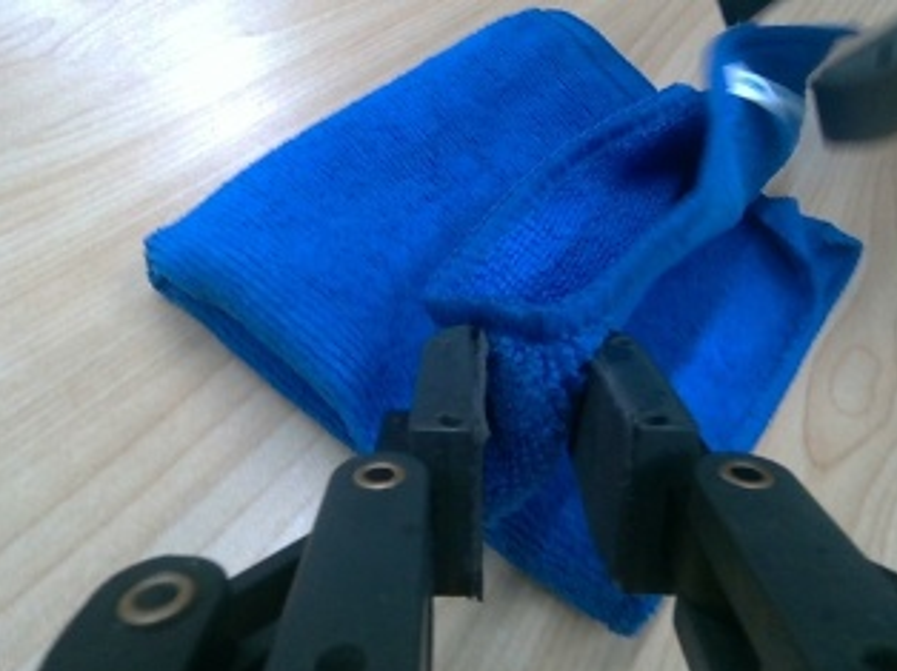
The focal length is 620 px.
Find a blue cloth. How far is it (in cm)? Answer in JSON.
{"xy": [587, 181], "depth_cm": 12.0}
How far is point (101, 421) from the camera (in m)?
0.14
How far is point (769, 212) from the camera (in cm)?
17.9
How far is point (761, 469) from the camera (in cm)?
7.0
